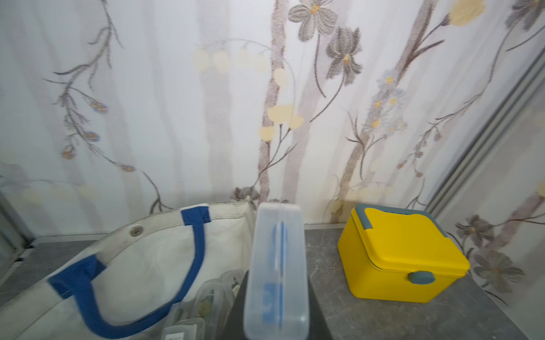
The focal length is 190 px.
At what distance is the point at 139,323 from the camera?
0.964ft

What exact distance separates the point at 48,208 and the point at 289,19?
25.19 inches

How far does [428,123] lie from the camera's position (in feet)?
1.700

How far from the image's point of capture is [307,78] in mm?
402

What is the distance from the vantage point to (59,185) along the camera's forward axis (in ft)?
1.409

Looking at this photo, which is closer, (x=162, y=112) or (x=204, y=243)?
(x=204, y=243)

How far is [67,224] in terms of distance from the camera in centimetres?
48.5

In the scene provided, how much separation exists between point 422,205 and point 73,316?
90.8 centimetres

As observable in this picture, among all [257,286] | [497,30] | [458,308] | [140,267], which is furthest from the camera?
[458,308]

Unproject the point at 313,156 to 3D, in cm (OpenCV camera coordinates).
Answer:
(10.8, -3.2, 50.6)

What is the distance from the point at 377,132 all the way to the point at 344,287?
37.0cm

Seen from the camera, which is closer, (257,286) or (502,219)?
(257,286)

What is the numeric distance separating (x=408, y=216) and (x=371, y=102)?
271 mm

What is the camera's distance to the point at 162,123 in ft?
1.305

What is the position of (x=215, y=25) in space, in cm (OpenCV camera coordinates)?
(-9.6, -22.9, 32.9)

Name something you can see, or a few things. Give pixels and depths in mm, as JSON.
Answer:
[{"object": "blue handle", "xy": [198, 255], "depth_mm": 332}]

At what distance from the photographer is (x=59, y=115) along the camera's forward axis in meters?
0.359

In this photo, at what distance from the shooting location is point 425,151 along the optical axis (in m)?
0.569
